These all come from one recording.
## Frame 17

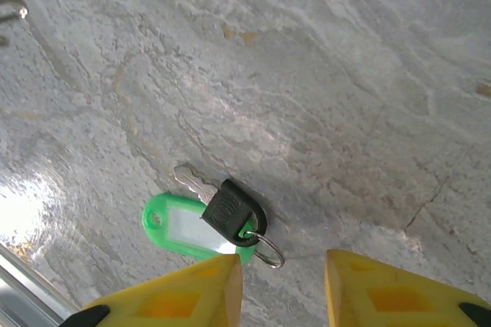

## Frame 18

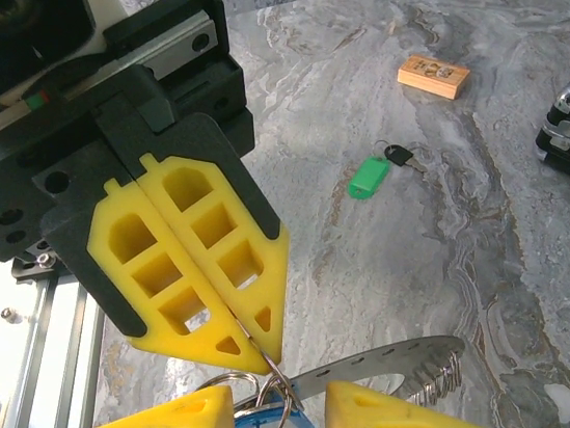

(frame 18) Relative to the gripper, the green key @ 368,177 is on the right.
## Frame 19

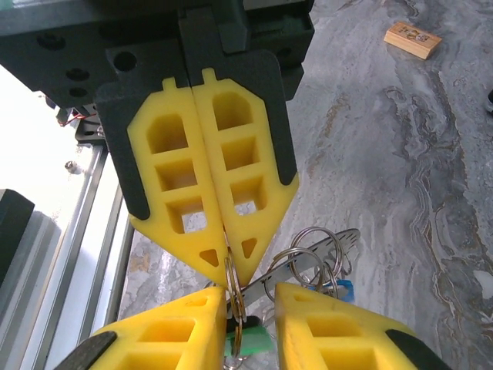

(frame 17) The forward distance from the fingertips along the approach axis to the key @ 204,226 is 3 centimetres.
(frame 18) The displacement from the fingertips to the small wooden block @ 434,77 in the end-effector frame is 15 centimetres right, 6 centimetres up and 34 centimetres forward.
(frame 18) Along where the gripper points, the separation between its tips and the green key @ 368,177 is 26 centimetres.
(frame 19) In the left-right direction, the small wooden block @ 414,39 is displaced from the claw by 21 centimetres right.
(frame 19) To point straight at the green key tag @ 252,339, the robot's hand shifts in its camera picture down.
